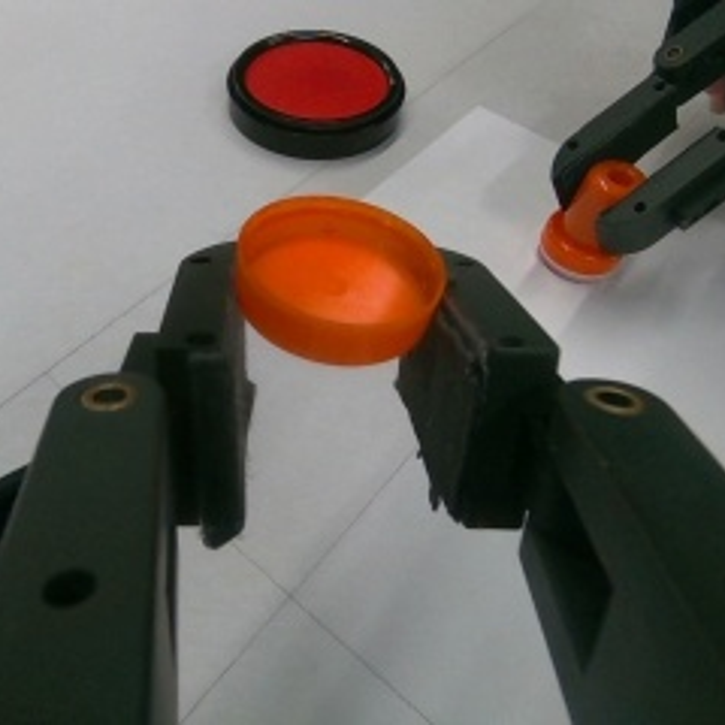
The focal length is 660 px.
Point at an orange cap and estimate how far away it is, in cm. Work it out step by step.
Position in the image: (336, 279)
Edges: (237, 280), (445, 280)
Apparent size = 445 − 237 = 208 px
Physical size ≈ 3.1 cm
Distance = focal length × physical size / apparent size = 660 × 3.1 / 208 = 9.8 cm
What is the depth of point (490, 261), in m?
0.217
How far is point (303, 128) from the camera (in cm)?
23.5
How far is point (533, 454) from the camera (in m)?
0.084
